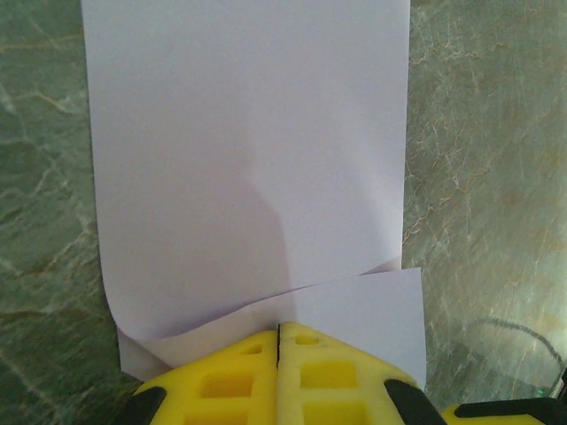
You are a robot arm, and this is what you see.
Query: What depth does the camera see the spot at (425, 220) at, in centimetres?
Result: approximately 14.1 centimetres
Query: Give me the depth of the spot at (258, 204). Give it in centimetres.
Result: approximately 8.7 centimetres
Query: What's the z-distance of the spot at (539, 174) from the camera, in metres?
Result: approximately 0.234 metres
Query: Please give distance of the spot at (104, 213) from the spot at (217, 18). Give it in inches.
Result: approximately 1.9 inches
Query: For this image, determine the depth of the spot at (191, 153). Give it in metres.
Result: approximately 0.075 metres
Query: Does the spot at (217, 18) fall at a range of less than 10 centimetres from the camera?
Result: yes
